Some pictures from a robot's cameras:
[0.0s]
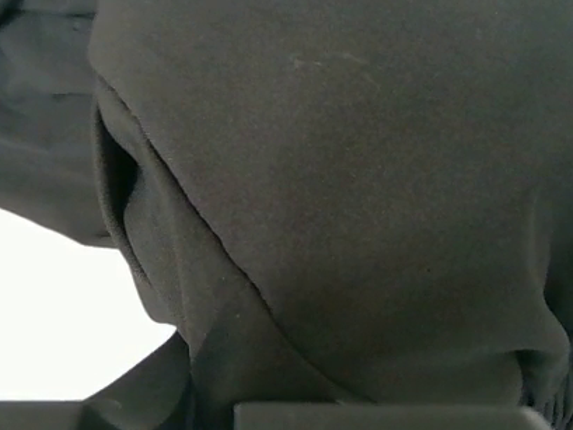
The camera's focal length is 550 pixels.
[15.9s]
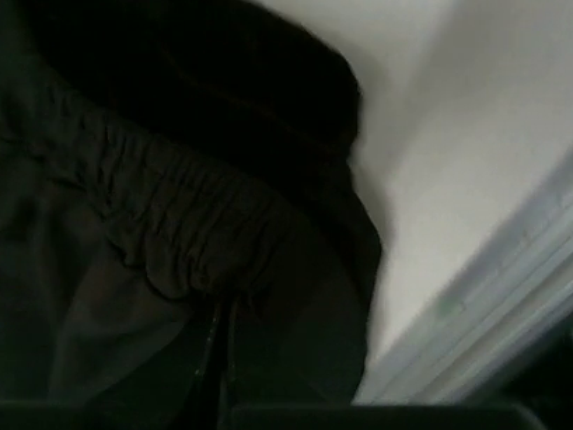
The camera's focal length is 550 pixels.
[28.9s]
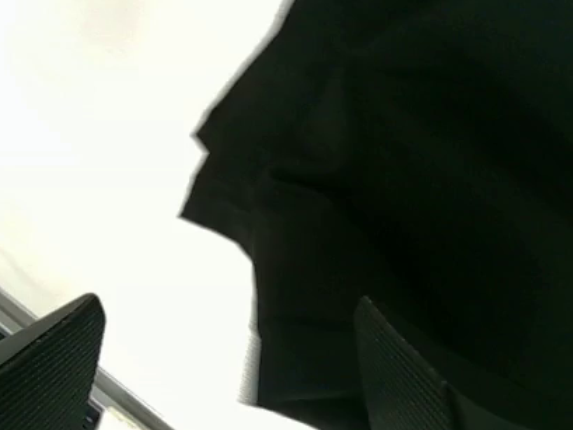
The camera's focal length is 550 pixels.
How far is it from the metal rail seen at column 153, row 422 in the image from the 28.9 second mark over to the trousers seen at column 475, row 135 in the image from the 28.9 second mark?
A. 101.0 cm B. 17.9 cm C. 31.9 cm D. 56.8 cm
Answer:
C. 31.9 cm
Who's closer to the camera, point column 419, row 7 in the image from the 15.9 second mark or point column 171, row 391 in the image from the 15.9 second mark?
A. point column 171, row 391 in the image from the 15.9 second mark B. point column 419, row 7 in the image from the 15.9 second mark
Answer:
A. point column 171, row 391 in the image from the 15.9 second mark
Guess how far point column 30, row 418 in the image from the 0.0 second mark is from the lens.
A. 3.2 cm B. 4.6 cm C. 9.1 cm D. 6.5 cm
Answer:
A. 3.2 cm
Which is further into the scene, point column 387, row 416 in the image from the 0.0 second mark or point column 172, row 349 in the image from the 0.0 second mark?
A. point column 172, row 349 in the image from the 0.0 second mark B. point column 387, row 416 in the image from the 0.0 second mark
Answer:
A. point column 172, row 349 in the image from the 0.0 second mark
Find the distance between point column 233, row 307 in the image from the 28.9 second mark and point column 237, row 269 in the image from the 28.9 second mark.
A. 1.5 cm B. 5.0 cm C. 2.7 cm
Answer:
C. 2.7 cm
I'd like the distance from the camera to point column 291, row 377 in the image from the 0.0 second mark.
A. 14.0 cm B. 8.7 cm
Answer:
B. 8.7 cm
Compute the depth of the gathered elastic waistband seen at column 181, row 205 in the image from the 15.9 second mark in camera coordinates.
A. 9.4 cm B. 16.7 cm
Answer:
B. 16.7 cm
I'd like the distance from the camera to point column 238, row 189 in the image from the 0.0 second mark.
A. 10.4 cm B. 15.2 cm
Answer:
A. 10.4 cm
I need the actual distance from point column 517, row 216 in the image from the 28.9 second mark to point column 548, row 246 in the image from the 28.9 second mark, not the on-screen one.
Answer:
1.6 cm
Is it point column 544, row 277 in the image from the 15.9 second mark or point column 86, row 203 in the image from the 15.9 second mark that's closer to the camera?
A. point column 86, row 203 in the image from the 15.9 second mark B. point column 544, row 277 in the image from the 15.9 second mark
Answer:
A. point column 86, row 203 in the image from the 15.9 second mark
